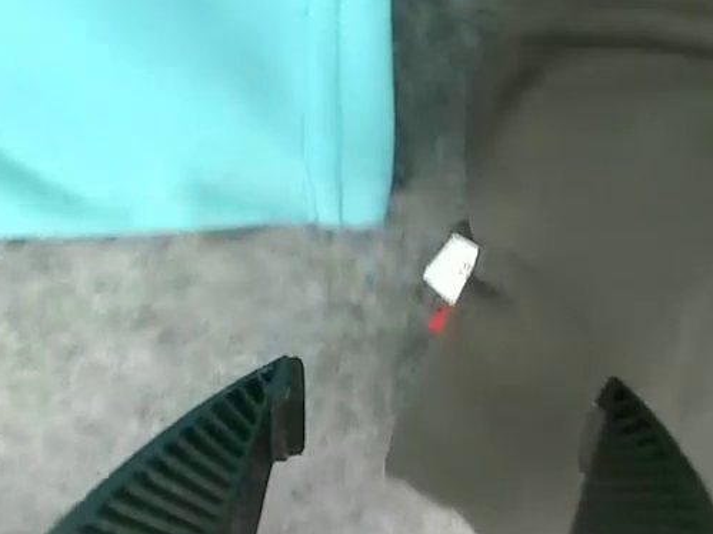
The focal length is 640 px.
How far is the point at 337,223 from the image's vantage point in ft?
0.525

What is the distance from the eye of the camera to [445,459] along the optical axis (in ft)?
0.562

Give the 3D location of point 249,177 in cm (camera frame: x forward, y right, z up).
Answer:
(15.6, -2.6, 2.2)

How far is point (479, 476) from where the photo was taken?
0.171m

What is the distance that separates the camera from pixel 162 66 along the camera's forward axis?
0.486 ft

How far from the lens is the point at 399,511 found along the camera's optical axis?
0.745 ft

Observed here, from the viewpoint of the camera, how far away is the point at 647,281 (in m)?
0.145

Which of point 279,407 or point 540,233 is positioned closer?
point 279,407

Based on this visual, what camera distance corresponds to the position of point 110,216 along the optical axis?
16.3cm

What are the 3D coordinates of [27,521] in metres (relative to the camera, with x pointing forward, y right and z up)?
(0.239, -0.123, -0.095)

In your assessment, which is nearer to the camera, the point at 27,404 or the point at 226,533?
the point at 226,533

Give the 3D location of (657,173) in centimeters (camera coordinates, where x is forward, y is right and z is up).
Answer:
(13.4, 6.2, 1.9)

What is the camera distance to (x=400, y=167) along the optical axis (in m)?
0.164

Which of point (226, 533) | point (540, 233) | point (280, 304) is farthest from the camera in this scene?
point (280, 304)

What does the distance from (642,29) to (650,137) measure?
21 mm

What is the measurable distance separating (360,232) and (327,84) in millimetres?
43

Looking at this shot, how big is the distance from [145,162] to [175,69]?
0.023 meters

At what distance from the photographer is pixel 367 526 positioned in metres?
0.231

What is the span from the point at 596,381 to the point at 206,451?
98 millimetres

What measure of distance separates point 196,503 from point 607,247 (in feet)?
0.331

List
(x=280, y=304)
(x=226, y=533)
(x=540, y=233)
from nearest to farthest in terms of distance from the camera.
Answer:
(x=226, y=533) → (x=540, y=233) → (x=280, y=304)

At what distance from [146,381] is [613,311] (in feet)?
0.458

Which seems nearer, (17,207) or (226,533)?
(226,533)
